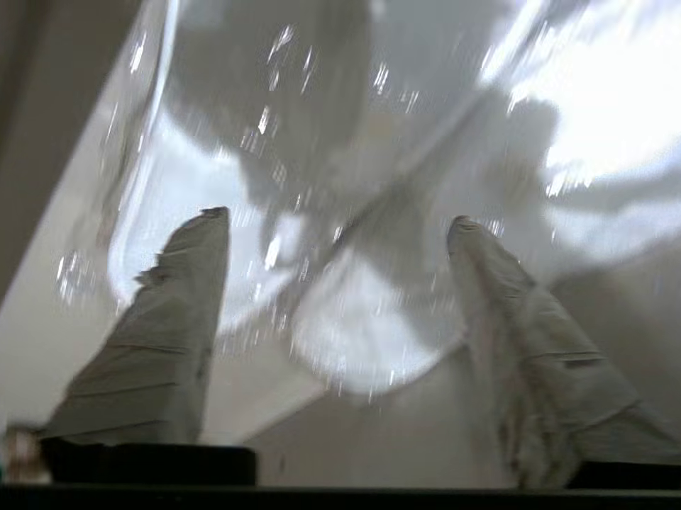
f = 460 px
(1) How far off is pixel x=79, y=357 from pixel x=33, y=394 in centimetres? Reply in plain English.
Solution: Pixel x=33, y=394 and pixel x=79, y=357 sit about 8.7 centimetres from each other.
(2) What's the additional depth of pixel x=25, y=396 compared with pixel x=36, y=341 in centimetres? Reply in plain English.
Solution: The front-to-back separation from pixel x=36, y=341 back to pixel x=25, y=396 is 5.0 centimetres.
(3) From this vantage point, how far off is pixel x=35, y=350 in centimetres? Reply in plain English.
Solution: The z-distance from the camera to pixel x=35, y=350 is 34.0 centimetres.
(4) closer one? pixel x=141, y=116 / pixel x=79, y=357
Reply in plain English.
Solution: Comparing pixel x=141, y=116 and pixel x=79, y=357, the smaller distance from the camera belongs to pixel x=141, y=116.
